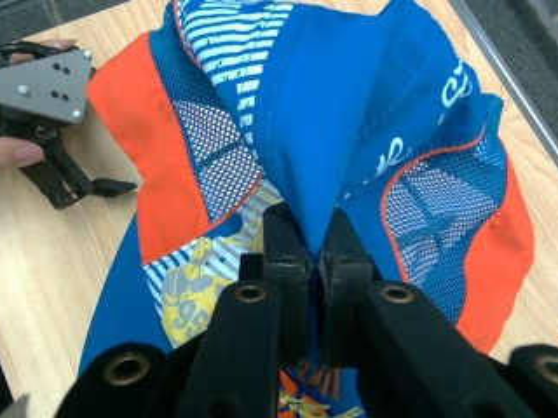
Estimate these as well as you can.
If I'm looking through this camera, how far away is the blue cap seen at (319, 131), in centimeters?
9.4 cm

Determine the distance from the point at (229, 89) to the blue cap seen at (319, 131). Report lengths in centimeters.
2.8 cm

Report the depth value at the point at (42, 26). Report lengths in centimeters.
115.6 cm

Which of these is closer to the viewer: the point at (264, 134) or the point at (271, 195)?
the point at (264, 134)

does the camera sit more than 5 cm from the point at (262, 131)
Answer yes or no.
yes

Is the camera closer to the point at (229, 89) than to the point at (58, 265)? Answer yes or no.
yes

